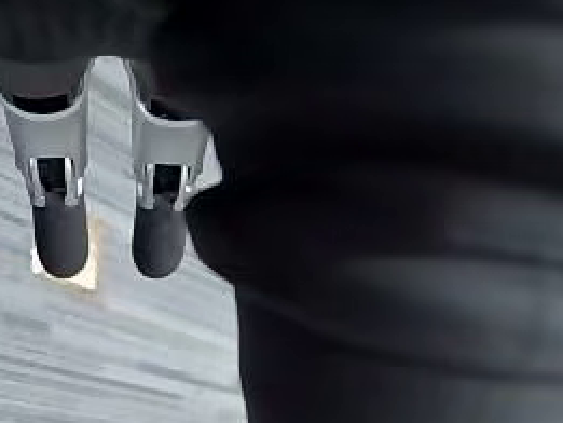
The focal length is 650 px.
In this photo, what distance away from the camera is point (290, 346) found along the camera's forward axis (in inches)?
2.38

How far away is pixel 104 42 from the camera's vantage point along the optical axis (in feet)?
0.267

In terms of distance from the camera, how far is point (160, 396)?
2.822ft

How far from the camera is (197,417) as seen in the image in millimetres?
911

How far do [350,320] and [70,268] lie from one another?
15.1 cm

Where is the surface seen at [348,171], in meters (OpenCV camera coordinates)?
(0.005, -0.003, 0.058)

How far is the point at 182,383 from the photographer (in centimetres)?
90.0

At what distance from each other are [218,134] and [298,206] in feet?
0.044

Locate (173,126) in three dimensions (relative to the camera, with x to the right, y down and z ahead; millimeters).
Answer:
(-23, -17, 140)

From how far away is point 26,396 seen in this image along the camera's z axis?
69.3 centimetres

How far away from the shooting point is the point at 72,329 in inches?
30.06

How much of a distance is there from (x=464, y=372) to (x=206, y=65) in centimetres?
3.5

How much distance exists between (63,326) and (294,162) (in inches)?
29.77

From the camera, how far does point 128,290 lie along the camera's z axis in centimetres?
85.1

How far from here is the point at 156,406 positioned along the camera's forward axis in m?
0.849

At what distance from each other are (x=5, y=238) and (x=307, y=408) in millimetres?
727

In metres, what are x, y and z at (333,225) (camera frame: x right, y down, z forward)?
(0.004, 0.001, 0.057)
